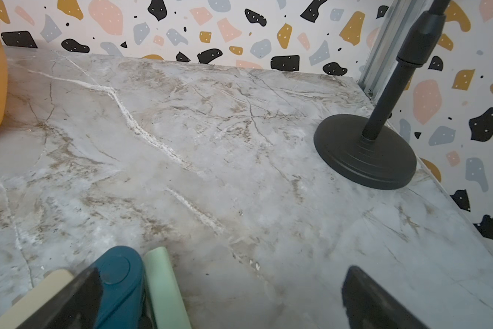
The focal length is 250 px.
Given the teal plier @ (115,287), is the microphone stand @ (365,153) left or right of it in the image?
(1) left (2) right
(2)

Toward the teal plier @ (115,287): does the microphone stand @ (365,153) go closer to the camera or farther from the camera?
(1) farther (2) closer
(2)

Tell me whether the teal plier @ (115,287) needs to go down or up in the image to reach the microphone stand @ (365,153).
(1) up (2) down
(1)

